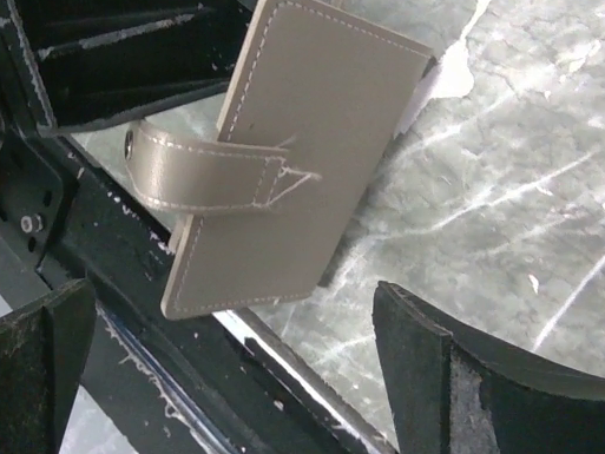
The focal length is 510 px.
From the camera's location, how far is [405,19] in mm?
188

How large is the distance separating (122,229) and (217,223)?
13.2 centimetres

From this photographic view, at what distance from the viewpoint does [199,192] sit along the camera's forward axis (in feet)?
0.471

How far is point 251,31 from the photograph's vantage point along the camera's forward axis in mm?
133

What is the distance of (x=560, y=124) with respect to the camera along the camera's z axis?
17.2cm

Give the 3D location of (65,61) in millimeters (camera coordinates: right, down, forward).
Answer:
(-62, -44, 129)

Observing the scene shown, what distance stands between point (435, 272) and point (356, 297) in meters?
0.034

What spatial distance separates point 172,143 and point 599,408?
0.110 meters

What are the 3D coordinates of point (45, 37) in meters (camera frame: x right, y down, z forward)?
(-0.065, -0.048, 0.123)

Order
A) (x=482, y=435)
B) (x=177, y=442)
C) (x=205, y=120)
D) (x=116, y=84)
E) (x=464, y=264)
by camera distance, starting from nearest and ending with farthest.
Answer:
(x=482, y=435), (x=116, y=84), (x=464, y=264), (x=205, y=120), (x=177, y=442)

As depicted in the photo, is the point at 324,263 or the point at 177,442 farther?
the point at 177,442

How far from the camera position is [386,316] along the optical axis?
133 mm

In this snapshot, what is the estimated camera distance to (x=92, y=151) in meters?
0.274

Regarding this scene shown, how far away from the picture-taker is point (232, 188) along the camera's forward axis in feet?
0.494

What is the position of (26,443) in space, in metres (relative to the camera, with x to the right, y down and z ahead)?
(-0.055, 0.043, 0.096)

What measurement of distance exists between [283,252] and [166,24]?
88 millimetres

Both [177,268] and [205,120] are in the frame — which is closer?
[177,268]

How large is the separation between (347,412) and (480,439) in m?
0.151

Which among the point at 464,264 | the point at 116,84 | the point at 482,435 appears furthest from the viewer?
the point at 464,264

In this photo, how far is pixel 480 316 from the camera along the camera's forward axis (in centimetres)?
19.2

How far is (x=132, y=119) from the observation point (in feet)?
0.466

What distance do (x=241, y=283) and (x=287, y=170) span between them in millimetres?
47

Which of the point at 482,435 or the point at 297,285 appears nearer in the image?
the point at 482,435
